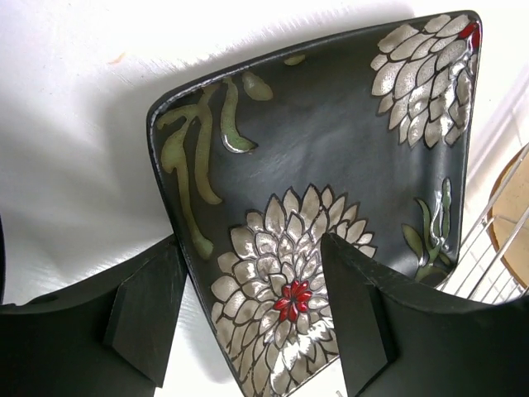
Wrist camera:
Could you check whether the tan plate located at (513, 200) is right or left of the gripper in this image?
[A] left [B] right
[B] right

Straight-line distance from the fingertips of the gripper to the black plate located at (335, 134): at most 20 centimeters?
[A] No [B] Yes
[B] Yes

When the tan plate located at (513, 200) is moved over to the black plate located at (335, 134), does it end up farther from the camera or closer to it?
[A] closer [B] farther
[A] closer

Which way in the image, up or down, should the robot move the tan plate located at (513, 200) to put it at the black plate located at (335, 134)?
[A] up [B] down
[A] up

